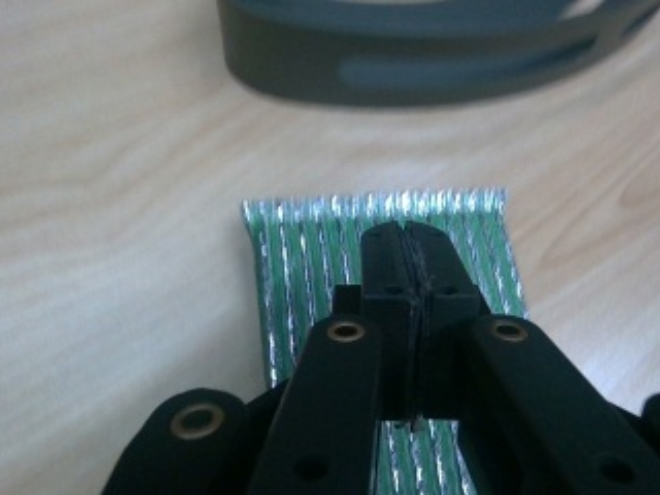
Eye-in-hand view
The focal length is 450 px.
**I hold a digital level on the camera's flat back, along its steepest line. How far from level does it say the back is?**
24°.

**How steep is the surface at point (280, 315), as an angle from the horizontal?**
0°.

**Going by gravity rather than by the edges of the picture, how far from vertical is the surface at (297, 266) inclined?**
90°.

